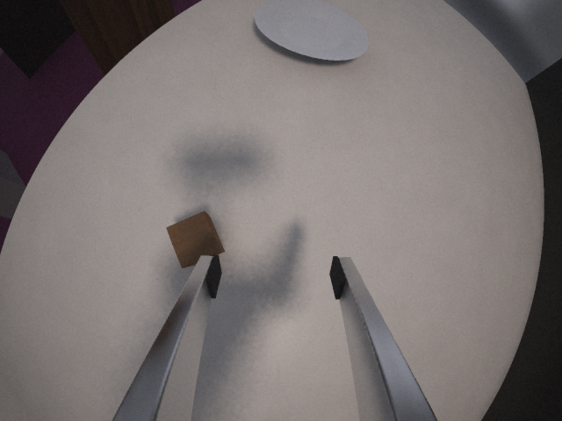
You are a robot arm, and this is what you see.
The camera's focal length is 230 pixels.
[request] Let me check the distance from the block near <194, 239> to the plate near <312, 29>. Measure in centimetres. Leave out the unit.
[reply] 28.4
[request] Which of the block near <194, 239> and point <227, 22> is at the greater distance from the camera?
[reply] point <227, 22>
[request] At what distance from the camera does point <239, 109> appear, in centimetres? Leave out the unit.
[reply] 20.3
[request] So how far away from us is the plate near <312, 29> in this picture, in centimetres? Leave out the unit.
[reply] 23.6
[request] Depth reading at point <223, 191>, in centimetres? Leave out the unit.
[reply] 18.7
[request] Give the depth of point <388, 13> relative to the camera. Measure in centimetres. Leave out the unit.
[reply] 28.8
